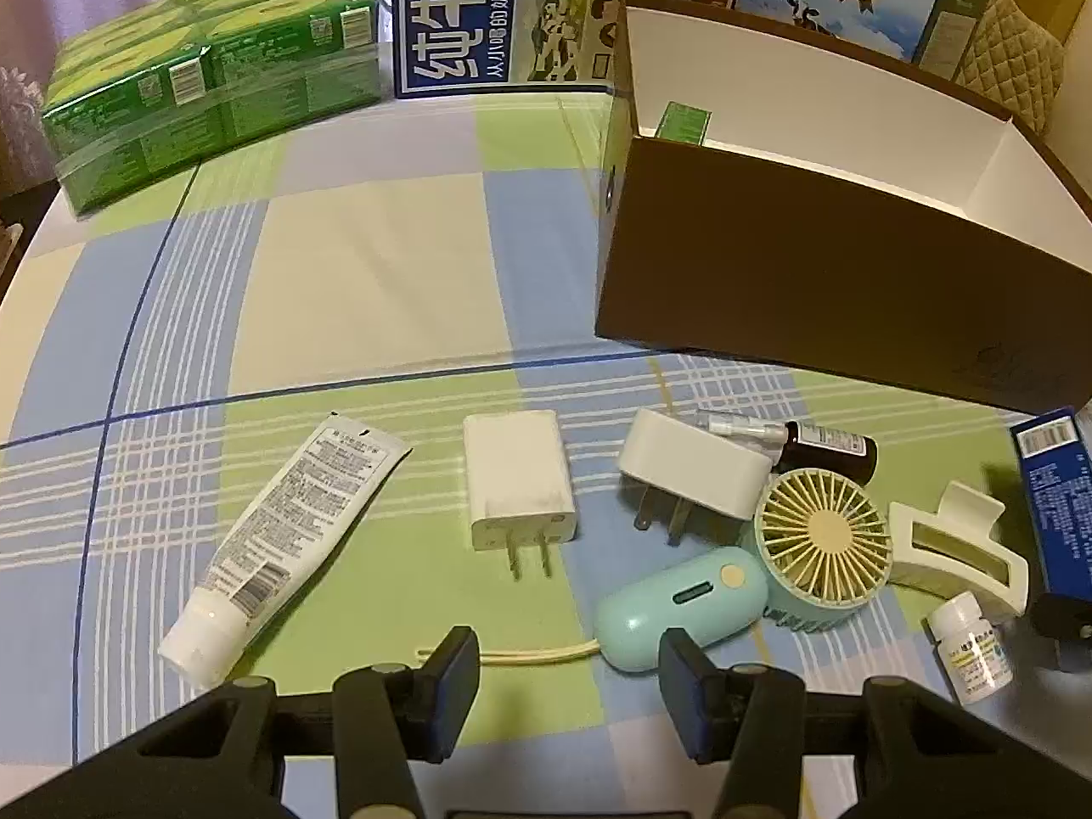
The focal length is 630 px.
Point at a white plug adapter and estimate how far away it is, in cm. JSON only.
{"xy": [705, 470], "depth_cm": 23.5}
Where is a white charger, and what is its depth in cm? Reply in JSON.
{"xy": [521, 496], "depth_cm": 24.3}
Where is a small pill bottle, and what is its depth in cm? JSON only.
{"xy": [974, 658], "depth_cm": 22.5}
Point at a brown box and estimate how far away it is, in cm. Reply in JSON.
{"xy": [861, 217], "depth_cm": 23.7}
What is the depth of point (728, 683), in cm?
10.5
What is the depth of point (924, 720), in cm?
7.9
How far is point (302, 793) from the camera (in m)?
0.195
